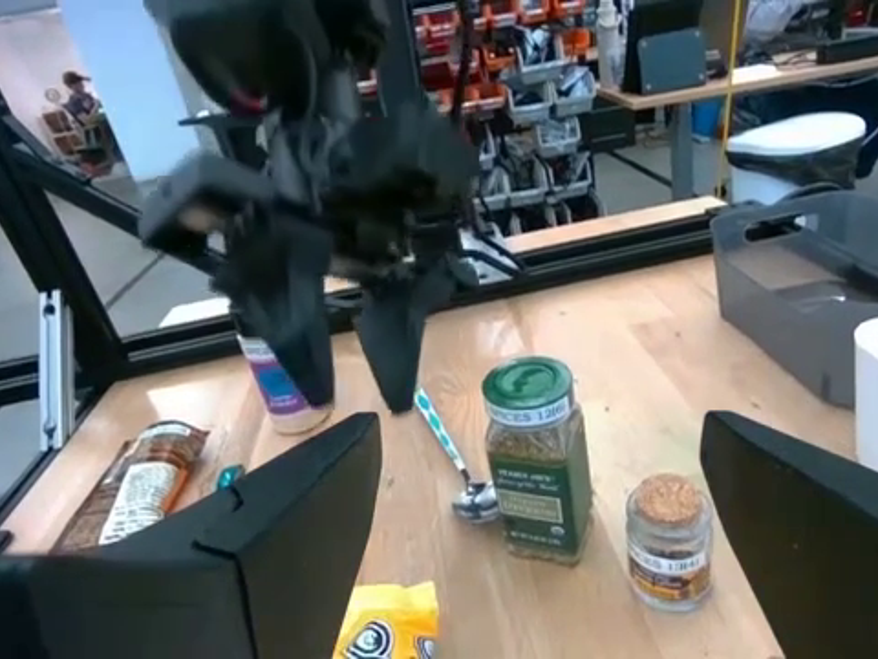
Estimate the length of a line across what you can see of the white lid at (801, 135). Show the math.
Actual size ≈ 44.4 cm
Edge pixels: (730, 153), (863, 120)
Apparent size = √((863 − 730)² + (153 − 120)²) = 137 px
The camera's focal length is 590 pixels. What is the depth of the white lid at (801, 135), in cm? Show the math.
Depth = focal length × actual size ÷ apparent size = 590 × 44.4 ÷ 137 = 191.2 cm
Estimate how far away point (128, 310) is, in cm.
311.2
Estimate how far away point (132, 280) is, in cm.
336.4
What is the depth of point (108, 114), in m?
4.82
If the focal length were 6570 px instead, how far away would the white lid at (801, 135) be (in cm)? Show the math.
Depth = focal length × actual size ÷ apparent size = 6570 × 44.4 ÷ 137 = 2129.3 cm
